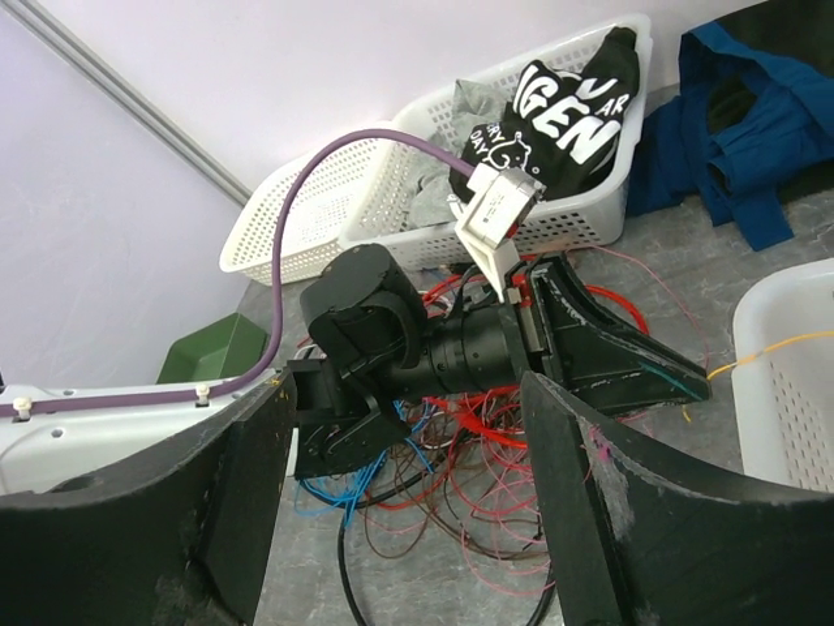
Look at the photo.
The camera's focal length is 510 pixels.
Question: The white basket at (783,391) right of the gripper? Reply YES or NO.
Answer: YES

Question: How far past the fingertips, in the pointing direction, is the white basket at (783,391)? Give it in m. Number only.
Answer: 0.069

